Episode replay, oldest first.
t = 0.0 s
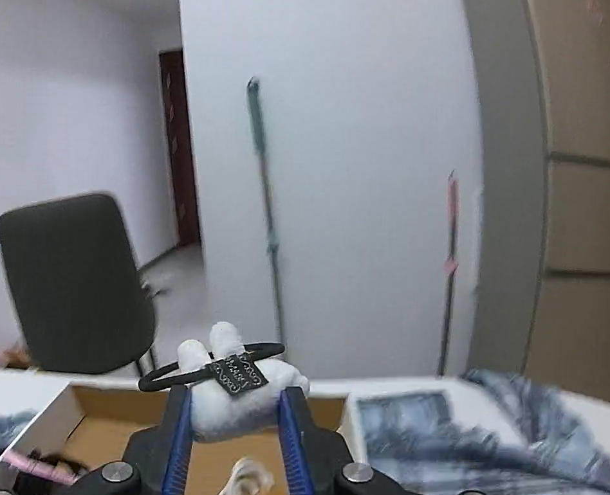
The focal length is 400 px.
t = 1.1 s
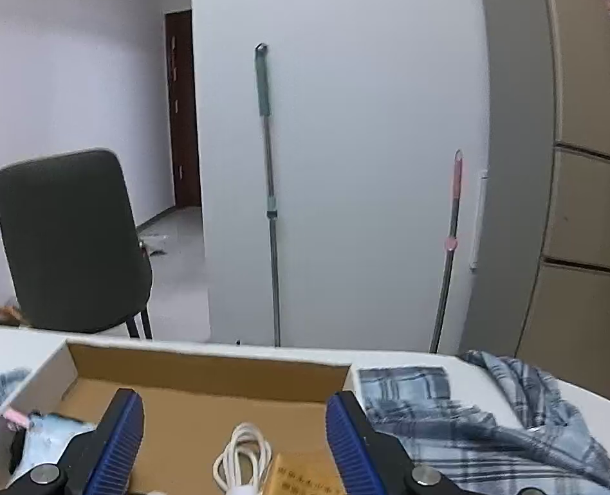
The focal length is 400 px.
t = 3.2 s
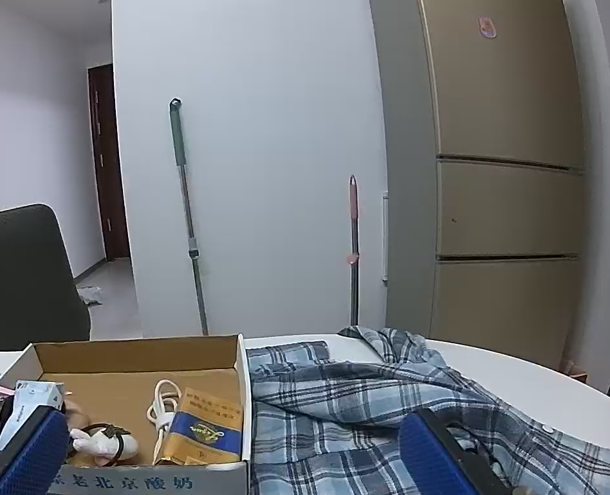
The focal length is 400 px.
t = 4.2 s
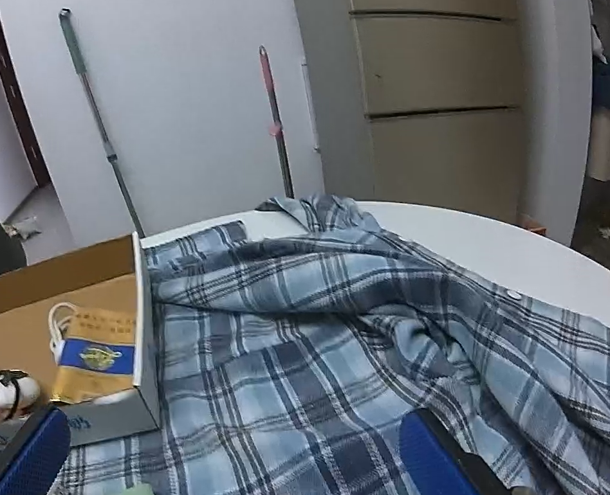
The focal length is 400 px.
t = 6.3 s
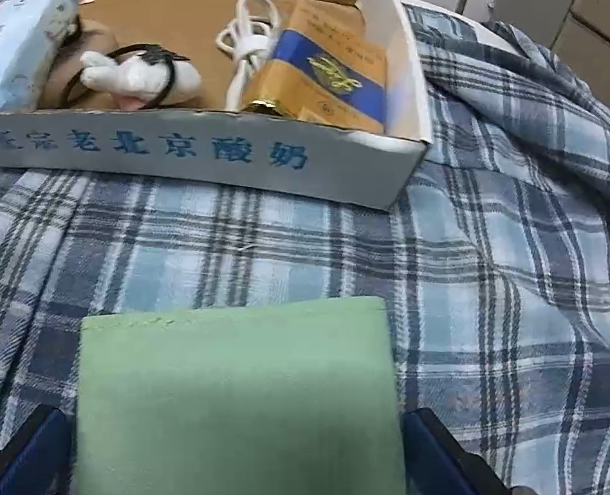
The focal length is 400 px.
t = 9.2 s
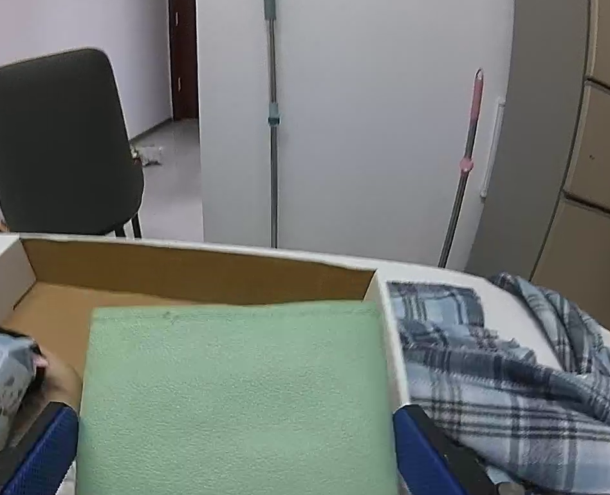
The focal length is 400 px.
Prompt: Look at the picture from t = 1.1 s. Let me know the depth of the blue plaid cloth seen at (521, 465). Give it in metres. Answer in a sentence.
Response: From where the picture was taken, the blue plaid cloth seen at (521, 465) is about 0.194 metres away.

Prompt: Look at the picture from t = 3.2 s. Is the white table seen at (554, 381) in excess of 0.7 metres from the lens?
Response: no

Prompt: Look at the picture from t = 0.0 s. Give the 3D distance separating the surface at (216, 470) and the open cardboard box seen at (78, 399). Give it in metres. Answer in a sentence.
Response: The straight-line distance between the surface at (216, 470) and the open cardboard box seen at (78, 399) is 0.143 metres.

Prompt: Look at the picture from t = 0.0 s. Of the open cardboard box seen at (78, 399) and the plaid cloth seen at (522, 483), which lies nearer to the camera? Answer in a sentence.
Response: Of the open cardboard box seen at (78, 399) and the plaid cloth seen at (522, 483), the one in front from the camera's view is the plaid cloth.

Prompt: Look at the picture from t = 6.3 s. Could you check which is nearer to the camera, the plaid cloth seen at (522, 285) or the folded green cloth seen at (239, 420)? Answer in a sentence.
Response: Of the folded green cloth seen at (239, 420) and the plaid cloth seen at (522, 285), the one nearer the lens is the folded green cloth.

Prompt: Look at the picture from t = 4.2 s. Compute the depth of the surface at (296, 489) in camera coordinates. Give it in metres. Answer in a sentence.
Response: The depth of the surface at (296, 489) is 0.165 metres.

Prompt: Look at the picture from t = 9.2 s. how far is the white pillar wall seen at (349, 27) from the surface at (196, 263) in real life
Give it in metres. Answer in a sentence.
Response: Going straight from the surface at (196, 263) to the white pillar wall seen at (349, 27) covers 1.064 metres.

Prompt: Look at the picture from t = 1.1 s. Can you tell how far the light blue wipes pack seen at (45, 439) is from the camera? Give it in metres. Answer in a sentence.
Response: Seen from the camera, the light blue wipes pack seen at (45, 439) lies at a depth of 0.162 metres.

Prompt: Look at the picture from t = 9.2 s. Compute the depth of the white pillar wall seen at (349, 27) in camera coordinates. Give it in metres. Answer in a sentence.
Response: The camera is separated from the white pillar wall seen at (349, 27) by 1.037 metres.

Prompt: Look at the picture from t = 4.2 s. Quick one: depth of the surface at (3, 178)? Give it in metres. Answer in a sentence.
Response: The picture puts the surface at (3, 178) at a depth of 2.765 metres.

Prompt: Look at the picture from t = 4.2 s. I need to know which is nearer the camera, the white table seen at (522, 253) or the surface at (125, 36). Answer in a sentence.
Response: Between the white table seen at (522, 253) and the surface at (125, 36), the one more in the foreground is the white table seen at (522, 253).

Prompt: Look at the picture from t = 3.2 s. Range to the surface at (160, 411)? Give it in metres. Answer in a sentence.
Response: From the lens, the surface at (160, 411) is about 0.293 metres away.

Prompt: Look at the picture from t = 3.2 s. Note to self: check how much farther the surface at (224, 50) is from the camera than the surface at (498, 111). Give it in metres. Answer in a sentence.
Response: The depth of the surface at (224, 50) exceeds that of the surface at (498, 111) by 0.376 metres.

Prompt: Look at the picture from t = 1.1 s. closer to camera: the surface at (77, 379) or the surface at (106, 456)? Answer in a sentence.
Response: Weighing the surface at (77, 379) against the surface at (106, 456) for camera distance, the nearer is the surface at (106, 456).

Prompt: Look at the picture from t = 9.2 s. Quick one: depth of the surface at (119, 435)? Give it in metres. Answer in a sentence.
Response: Along the camera's viewing axis, the surface at (119, 435) is 0.094 metres out.

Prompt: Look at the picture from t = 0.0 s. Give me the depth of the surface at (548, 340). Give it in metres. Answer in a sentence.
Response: The surface at (548, 340) lies at roughly 0.811 metres from the camera.

